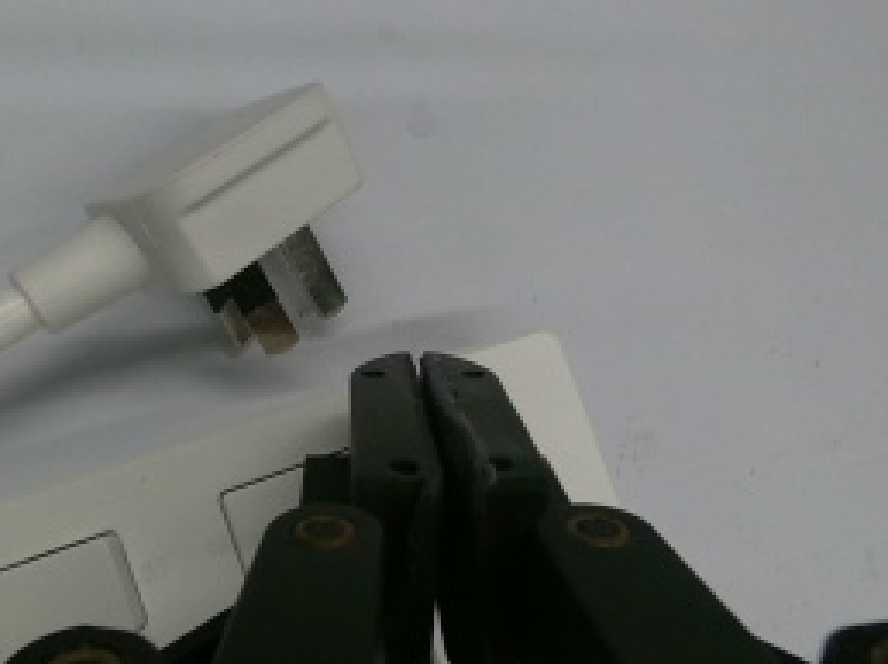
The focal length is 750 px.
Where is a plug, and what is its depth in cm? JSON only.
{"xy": [215, 208], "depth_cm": 10.2}
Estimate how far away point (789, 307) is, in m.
0.17
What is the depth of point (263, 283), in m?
0.12
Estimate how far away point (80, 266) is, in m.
0.11
